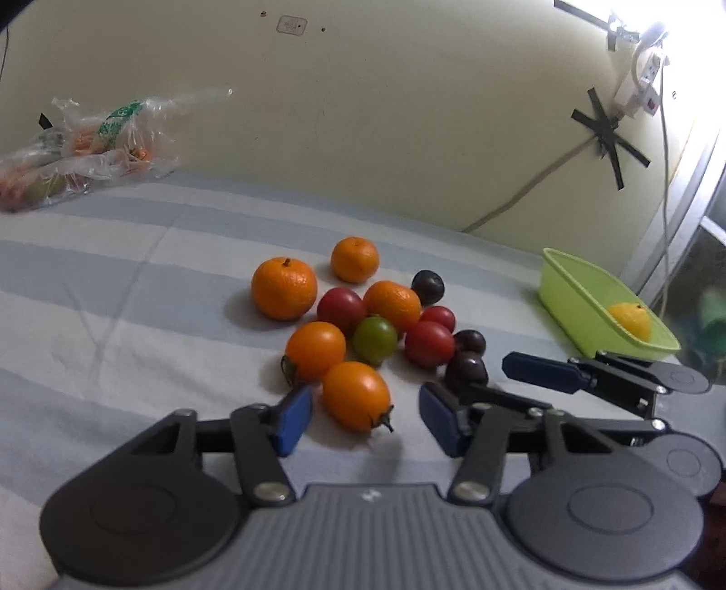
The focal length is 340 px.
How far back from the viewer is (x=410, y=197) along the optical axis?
0.444 metres

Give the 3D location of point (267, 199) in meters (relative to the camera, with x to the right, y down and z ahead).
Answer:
(-0.114, -0.127, 0.352)

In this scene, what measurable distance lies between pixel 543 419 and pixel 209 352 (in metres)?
0.156

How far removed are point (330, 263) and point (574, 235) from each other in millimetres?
475

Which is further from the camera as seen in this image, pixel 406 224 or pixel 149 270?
pixel 406 224

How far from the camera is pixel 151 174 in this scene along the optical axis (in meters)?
0.318

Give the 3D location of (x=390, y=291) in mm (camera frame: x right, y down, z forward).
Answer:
(13, -14, 206)

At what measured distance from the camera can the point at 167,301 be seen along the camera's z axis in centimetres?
18.0

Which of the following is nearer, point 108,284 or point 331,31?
point 108,284

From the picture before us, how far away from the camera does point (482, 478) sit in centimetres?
6.2

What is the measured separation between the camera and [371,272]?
25.4 cm

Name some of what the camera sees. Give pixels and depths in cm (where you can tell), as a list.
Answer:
- green basket (571, 281): 28.7 cm
- orange tomato (356, 395): 14.5 cm
- green tomato (374, 339): 18.4 cm
- striped cloth (136, 281): 18.3 cm
- taped cable (522, 195)

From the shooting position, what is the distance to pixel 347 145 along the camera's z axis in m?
0.387

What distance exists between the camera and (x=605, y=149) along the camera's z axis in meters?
0.409

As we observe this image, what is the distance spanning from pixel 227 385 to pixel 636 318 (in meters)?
0.365

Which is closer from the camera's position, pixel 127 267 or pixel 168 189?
pixel 127 267

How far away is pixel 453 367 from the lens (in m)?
0.191

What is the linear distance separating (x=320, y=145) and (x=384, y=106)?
0.094 m
